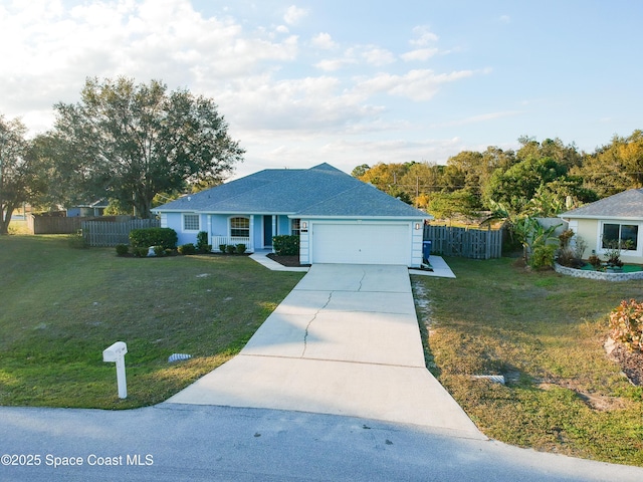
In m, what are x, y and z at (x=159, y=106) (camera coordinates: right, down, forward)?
(-10.75, -8.89, 27.91)

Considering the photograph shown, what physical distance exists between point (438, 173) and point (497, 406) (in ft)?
186

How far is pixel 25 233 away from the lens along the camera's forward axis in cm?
3300

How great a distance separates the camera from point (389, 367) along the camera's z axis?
711cm

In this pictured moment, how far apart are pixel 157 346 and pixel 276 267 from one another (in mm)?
7779

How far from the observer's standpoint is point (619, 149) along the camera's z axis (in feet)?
127

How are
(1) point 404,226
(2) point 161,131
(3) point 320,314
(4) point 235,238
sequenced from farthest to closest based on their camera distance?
1. (2) point 161,131
2. (4) point 235,238
3. (1) point 404,226
4. (3) point 320,314

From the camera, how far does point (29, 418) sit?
5281mm

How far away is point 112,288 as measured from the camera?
1309cm

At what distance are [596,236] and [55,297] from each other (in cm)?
1935

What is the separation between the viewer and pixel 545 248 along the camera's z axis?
15680 mm

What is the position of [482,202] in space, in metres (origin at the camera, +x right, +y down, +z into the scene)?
(15.18, -3.64, 39.66)

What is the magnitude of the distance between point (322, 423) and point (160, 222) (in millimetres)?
20480

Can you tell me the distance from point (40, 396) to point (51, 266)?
14.3 m

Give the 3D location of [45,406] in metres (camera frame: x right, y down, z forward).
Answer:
(-3.70, 2.22, 5.65)

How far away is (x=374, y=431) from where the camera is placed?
493cm

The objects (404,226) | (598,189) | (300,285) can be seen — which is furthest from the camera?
(598,189)

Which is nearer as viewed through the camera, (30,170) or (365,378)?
(365,378)

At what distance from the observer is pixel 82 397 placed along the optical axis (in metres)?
5.92

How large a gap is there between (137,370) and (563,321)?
9.12m

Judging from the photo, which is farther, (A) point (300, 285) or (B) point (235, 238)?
(B) point (235, 238)

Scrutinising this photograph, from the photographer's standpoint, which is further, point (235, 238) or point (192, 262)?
point (235, 238)

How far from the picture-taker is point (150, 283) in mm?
13578
